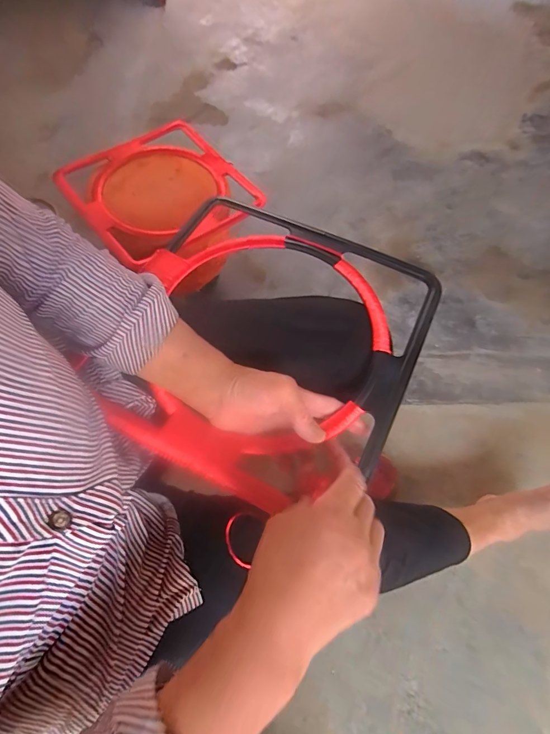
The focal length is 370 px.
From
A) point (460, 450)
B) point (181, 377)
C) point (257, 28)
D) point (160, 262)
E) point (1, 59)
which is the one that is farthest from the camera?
point (257, 28)

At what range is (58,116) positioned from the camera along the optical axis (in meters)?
1.65

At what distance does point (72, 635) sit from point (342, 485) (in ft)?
0.80

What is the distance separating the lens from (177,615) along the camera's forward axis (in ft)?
1.09

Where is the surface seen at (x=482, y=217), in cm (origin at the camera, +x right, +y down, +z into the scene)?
(68.7, -49.6, 123.4)

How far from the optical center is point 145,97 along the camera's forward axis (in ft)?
5.17

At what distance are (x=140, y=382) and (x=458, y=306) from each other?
3.122ft

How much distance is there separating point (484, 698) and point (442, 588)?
6.37 inches

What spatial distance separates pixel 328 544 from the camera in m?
0.26

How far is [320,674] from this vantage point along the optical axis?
0.59 meters

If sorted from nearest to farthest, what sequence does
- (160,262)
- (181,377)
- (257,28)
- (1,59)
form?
1. (181,377)
2. (160,262)
3. (1,59)
4. (257,28)

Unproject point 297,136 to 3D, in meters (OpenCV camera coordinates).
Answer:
(0.085, -0.868, 1.401)

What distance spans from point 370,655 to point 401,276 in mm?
916

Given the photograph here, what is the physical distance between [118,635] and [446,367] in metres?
0.86

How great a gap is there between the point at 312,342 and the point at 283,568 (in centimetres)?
21.6

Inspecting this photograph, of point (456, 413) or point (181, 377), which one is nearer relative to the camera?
point (181, 377)

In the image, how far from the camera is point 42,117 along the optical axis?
5.404ft

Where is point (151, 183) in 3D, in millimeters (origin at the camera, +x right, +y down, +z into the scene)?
(-268, -400, 810)

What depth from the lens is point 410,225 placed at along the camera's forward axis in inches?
48.56

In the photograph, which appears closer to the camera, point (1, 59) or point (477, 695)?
point (477, 695)

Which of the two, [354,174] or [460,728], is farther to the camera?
[354,174]

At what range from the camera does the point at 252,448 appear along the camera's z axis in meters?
0.37

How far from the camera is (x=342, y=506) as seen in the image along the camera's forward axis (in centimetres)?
27.6
